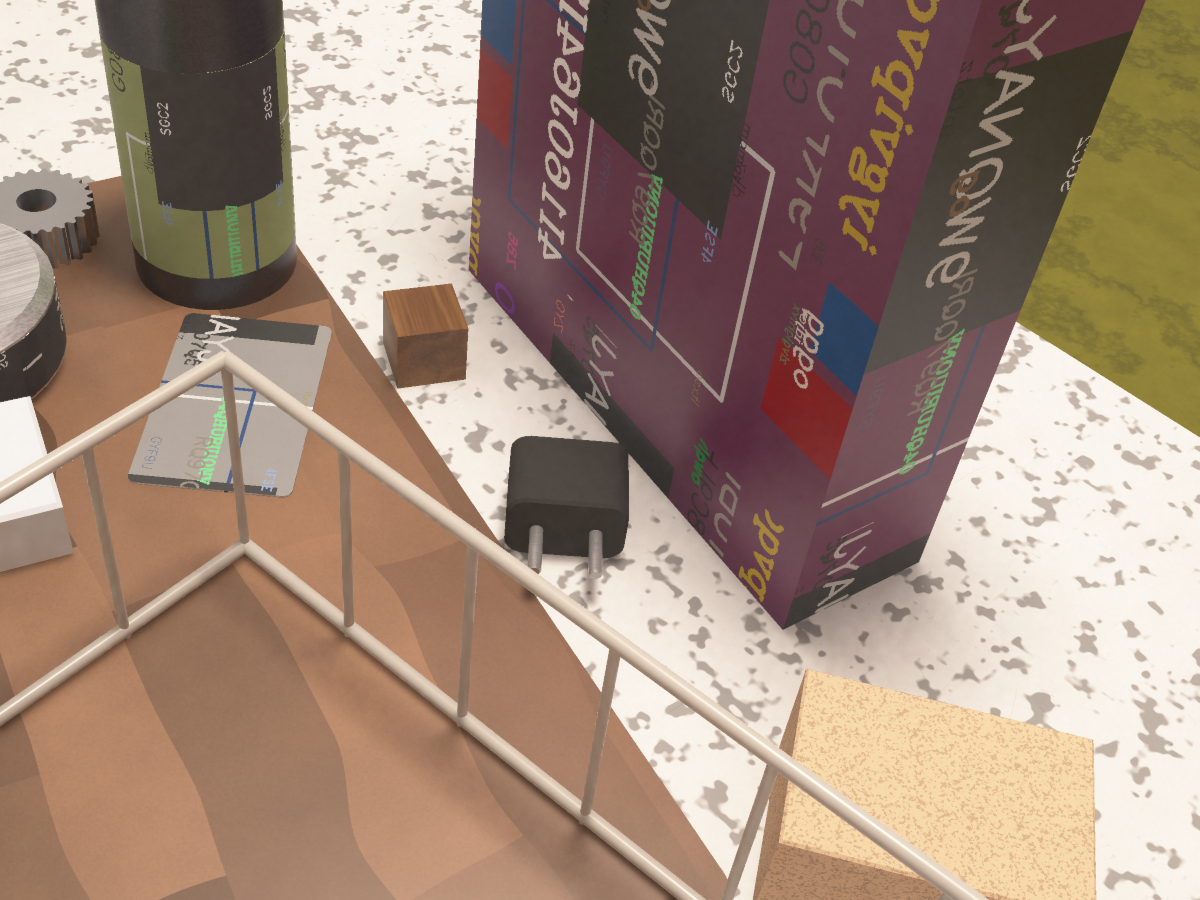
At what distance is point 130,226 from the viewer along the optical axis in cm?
53.6

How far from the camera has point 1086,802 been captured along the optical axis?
14.96 inches

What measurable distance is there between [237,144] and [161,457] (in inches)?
4.31

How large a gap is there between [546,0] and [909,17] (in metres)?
0.161

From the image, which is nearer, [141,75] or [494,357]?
[141,75]

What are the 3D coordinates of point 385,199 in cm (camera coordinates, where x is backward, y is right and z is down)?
(-60.1, -8.8, -10.3)

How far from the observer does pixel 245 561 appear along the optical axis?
462mm

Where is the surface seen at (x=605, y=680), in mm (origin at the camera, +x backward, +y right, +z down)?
(-361, 1, 57)

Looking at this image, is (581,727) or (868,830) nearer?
(868,830)

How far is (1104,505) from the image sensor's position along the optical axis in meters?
0.520

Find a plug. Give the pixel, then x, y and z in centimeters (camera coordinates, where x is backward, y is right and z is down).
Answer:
(567, 499), at (-45.9, -1.0, 1.6)

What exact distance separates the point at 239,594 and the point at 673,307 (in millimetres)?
161

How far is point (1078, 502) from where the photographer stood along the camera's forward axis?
1.705 feet

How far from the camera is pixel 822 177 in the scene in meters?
0.373

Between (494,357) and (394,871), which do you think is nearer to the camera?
(394,871)

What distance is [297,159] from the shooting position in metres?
0.614

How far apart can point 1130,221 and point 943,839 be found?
1682 millimetres

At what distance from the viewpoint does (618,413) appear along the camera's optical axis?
0.508m

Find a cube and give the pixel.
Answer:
[425, 335]
